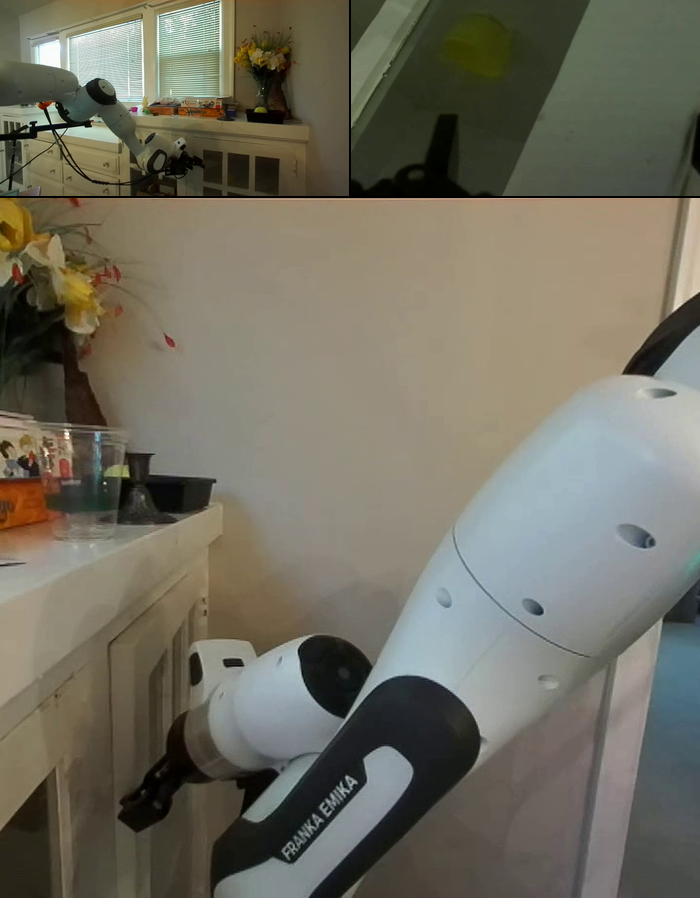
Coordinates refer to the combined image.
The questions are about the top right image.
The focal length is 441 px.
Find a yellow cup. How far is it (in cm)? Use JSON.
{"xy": [480, 44], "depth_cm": 23.7}
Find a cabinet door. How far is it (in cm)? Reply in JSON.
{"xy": [384, 28], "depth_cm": 26.1}
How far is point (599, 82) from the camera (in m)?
0.183
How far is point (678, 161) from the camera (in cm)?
15.5
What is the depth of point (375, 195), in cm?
11.4
